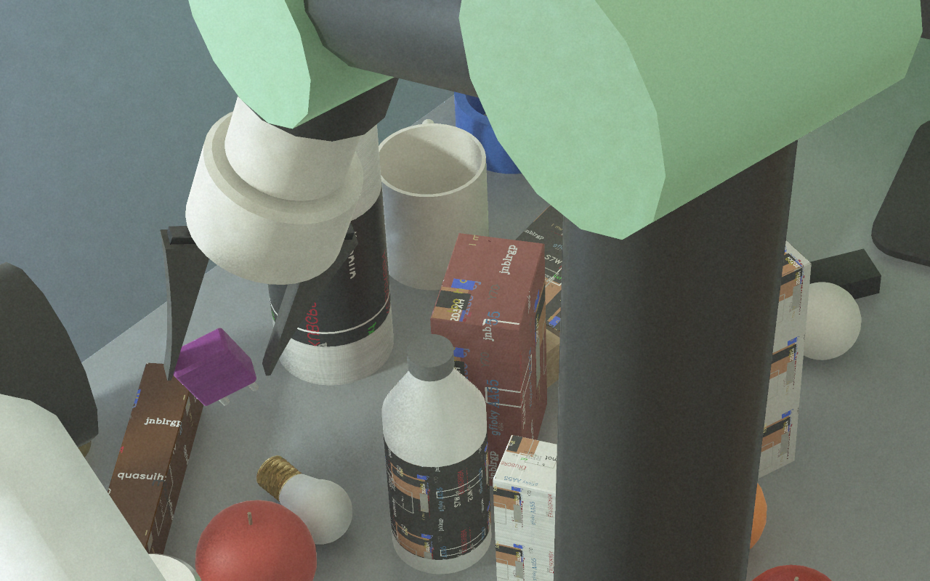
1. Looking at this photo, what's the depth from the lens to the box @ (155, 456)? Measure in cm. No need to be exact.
168 centimetres
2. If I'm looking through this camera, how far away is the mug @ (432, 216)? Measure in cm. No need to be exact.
180 centimetres
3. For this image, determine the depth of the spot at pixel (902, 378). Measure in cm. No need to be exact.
177 centimetres
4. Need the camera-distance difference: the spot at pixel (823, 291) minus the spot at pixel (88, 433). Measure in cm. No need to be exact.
53 centimetres
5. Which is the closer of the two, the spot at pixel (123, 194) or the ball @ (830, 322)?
the ball @ (830, 322)
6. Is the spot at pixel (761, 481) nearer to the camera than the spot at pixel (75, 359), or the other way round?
the spot at pixel (75, 359)
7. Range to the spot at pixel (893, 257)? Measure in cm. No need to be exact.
186 centimetres
